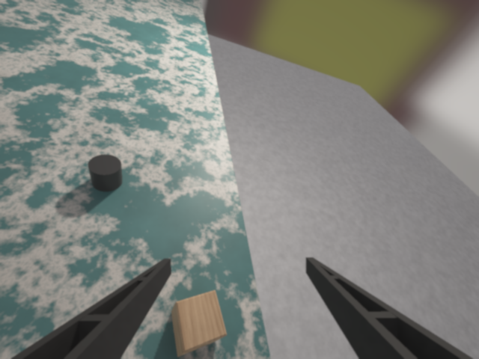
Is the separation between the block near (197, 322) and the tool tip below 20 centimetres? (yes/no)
yes

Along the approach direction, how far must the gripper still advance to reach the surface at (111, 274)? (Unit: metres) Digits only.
0.097

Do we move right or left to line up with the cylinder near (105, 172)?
left

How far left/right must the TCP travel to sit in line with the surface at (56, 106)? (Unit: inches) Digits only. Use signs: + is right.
-11.9

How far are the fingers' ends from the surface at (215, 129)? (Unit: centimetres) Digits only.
37.7

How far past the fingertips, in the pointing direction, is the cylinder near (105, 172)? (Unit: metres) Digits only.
0.139

